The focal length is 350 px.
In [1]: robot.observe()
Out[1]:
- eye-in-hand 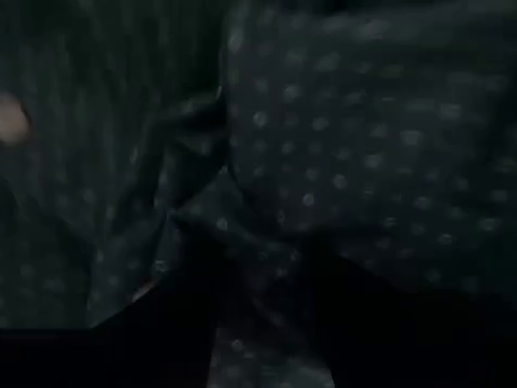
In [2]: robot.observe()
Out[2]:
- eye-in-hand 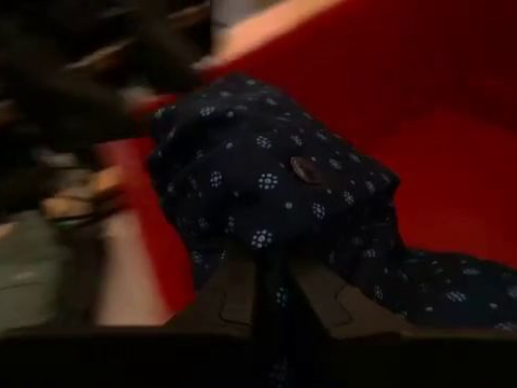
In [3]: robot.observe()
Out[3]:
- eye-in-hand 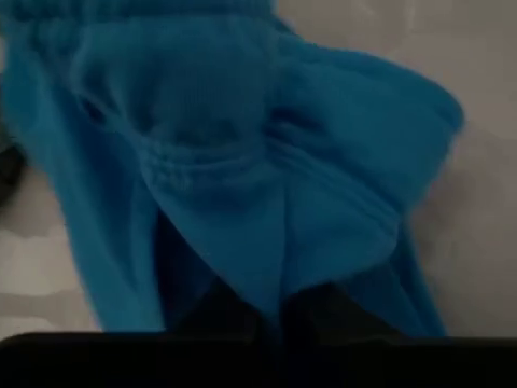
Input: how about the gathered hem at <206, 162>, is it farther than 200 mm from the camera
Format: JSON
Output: {"value": false}
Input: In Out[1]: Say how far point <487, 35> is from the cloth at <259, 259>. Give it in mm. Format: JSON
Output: {"value_mm": 86}
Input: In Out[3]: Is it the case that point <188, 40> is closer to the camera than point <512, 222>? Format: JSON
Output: {"value": true}
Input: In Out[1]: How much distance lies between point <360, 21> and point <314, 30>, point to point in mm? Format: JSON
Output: {"value_mm": 12}
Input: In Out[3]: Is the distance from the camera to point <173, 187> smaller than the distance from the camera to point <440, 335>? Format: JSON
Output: {"value": true}
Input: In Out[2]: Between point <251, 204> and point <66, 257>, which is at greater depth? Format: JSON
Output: {"value": "point <66, 257>"}
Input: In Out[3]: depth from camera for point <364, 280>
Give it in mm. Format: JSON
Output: {"value_mm": 119}
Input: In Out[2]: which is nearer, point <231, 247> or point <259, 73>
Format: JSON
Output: {"value": "point <231, 247>"}
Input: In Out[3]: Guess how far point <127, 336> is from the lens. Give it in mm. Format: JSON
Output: {"value_mm": 34}
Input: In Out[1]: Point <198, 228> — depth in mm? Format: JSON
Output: {"value_mm": 102}
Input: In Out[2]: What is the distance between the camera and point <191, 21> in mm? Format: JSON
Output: {"value_mm": 242}
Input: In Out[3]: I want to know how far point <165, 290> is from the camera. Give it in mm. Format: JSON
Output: {"value_mm": 104}
